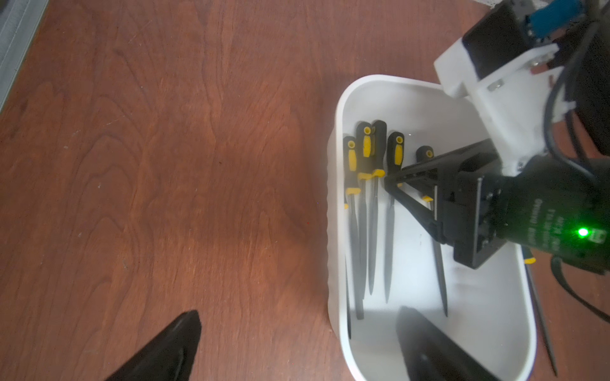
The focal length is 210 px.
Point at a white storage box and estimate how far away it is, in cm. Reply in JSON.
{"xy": [490, 324], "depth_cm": 20.1}
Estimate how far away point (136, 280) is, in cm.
18.8
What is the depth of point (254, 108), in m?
0.244
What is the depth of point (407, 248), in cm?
23.7
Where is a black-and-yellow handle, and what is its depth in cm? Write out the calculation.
Location: (365, 142)
Edges: (364, 122), (366, 179)
Size in pixels = √((366 - 364)² + (179 - 122)²) = 57 px
True size ≈ 6.6 cm
Depth = focal length × true size / size in pixels = 210 × 6.6 / 57 = 24.3 cm
